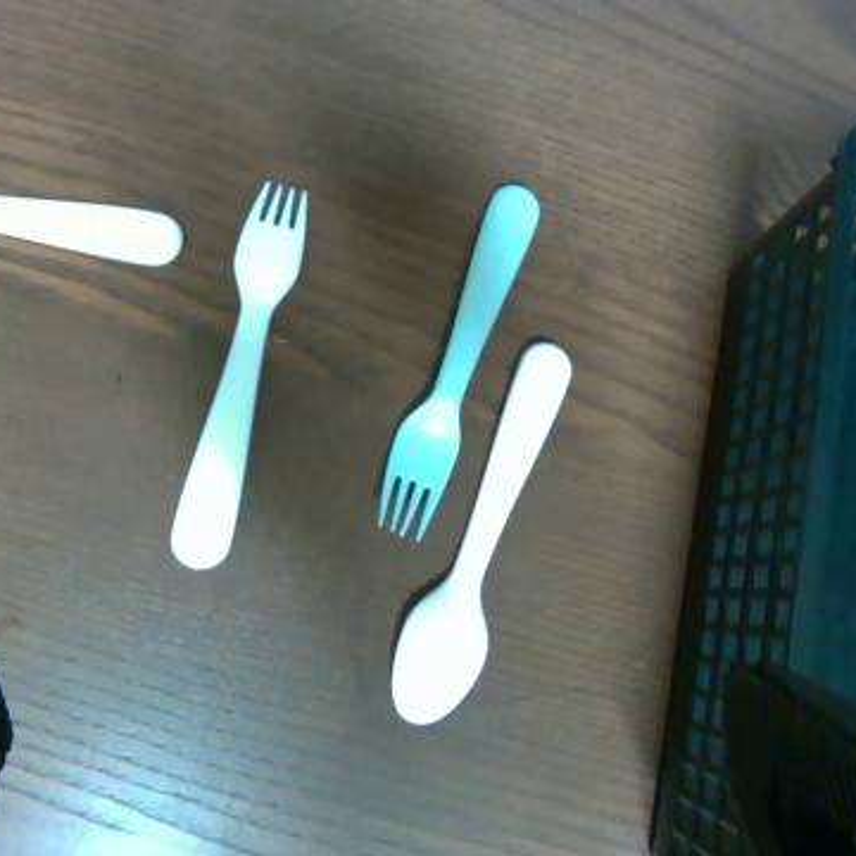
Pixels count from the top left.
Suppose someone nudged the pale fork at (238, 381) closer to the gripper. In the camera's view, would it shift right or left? right
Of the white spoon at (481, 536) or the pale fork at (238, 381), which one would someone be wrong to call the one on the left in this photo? the white spoon
